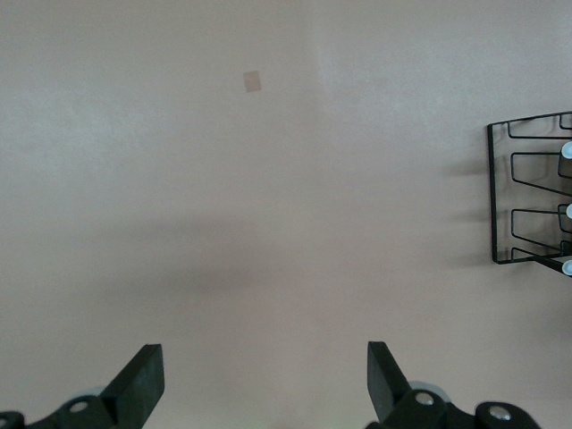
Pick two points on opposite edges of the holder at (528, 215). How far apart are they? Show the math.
True span ≈ 22.7 cm
Edge pixels: (529, 117), (529, 261)
Span in pixels = 261 − 117 = 144 px
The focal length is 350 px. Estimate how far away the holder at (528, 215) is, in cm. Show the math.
Distance from the camera = focal length × true span ÷ span in pixels = 350 × 22.7 ÷ 144 = 55.2 cm
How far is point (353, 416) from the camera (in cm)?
63.5
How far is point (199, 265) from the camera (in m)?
0.593
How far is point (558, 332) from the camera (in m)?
0.587
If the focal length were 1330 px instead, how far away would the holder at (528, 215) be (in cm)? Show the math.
Distance from the camera = focal length × true span ÷ span in pixels = 1330 × 22.7 ÷ 144 = 209.7 cm
